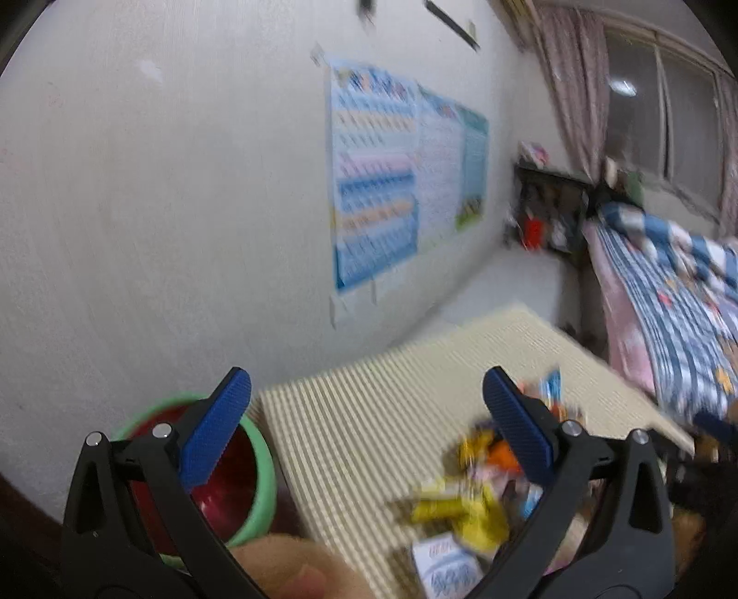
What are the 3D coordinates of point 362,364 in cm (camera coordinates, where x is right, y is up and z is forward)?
(-0.7, -11.6, 44.0)

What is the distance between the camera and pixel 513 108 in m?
1.616

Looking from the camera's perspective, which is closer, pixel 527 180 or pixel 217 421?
pixel 217 421

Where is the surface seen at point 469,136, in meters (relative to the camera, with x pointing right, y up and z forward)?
(0.475, 0.717, 1.113)

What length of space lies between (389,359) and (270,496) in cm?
28.4

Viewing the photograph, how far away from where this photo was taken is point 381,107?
2.093 ft

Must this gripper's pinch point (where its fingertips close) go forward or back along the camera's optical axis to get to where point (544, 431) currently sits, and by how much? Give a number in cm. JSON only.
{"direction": "back", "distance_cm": 6.5}

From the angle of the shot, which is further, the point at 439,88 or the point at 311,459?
the point at 439,88

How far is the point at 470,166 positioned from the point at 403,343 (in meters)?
0.889

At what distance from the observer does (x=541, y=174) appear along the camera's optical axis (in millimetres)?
2035

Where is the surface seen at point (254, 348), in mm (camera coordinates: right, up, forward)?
(-246, -126, 582)

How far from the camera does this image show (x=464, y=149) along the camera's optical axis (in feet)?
3.608

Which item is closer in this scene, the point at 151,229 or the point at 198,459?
the point at 198,459

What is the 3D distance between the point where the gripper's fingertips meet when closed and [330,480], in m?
0.229

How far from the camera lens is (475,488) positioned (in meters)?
0.213

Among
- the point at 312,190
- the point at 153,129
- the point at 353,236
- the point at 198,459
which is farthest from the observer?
the point at 353,236

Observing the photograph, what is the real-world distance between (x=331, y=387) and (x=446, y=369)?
0.182m

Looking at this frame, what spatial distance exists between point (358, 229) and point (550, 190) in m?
2.245

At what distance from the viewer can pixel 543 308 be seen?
140.8 centimetres

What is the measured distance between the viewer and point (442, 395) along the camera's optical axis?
1.245 ft

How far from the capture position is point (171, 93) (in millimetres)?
273

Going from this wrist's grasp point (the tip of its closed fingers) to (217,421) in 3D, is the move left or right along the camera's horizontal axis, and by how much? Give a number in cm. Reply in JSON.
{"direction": "left", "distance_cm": 5.2}

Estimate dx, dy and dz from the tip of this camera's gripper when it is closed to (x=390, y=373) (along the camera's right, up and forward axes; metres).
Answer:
(0.037, -0.091, 0.291)

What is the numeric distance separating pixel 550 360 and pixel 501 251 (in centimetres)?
192.1

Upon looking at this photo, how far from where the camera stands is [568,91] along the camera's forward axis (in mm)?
1531

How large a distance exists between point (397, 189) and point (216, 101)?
57.9cm

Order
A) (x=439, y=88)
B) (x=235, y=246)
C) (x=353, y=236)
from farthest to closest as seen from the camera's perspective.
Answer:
(x=439, y=88) > (x=353, y=236) > (x=235, y=246)
